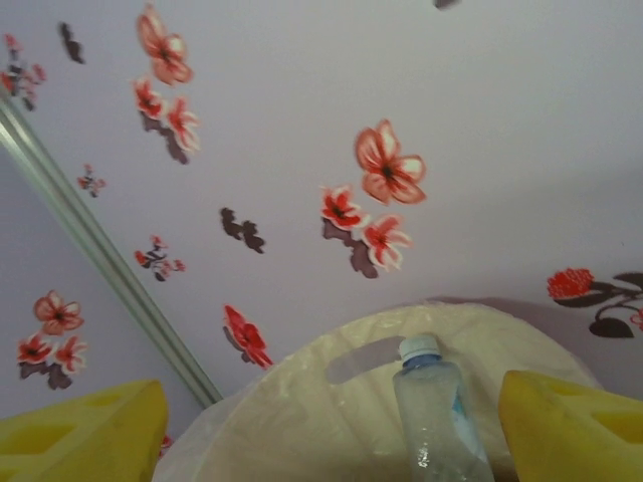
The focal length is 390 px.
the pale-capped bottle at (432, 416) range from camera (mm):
313
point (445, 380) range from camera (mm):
323
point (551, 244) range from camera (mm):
272
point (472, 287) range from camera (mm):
323
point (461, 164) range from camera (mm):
276
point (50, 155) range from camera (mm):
576
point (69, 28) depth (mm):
412
